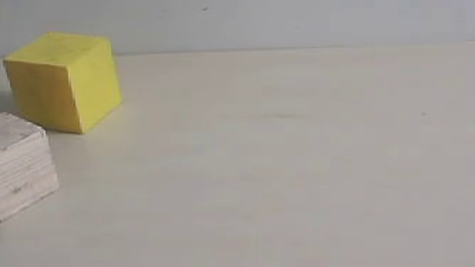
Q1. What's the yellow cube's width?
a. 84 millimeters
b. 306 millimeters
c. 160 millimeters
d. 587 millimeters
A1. a

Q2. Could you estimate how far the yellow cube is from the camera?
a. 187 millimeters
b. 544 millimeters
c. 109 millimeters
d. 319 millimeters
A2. b

